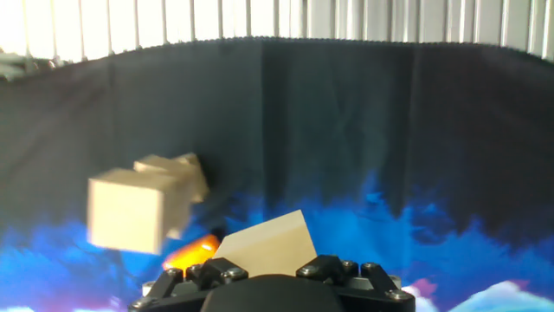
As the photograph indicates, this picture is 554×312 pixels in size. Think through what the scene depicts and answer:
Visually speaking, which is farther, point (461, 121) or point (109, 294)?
point (109, 294)

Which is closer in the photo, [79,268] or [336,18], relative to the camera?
[336,18]

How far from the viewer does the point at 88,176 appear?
58.9 cm

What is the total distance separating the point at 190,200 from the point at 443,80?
39.3 cm

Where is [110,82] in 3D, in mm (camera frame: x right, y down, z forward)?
(-246, -100, 570)

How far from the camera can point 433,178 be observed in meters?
0.587

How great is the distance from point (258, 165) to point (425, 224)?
0.881 ft

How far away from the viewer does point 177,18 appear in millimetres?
560

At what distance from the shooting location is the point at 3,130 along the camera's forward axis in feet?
1.903

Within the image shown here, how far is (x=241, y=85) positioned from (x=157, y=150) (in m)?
0.159

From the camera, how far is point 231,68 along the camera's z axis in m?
0.566

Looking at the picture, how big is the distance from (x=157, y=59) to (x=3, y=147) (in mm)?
267

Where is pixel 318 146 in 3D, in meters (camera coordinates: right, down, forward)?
(0.058, -0.009, 0.580)

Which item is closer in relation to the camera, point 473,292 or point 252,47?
point 252,47

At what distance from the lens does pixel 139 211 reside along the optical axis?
1.148ft

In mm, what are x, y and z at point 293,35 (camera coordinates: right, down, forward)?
(19, -168, 563)

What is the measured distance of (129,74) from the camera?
0.568 metres

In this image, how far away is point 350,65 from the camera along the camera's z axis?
56.5cm

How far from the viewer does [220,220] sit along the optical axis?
595 mm

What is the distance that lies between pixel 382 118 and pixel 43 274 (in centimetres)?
57.0

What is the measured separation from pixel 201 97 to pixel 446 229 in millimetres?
418
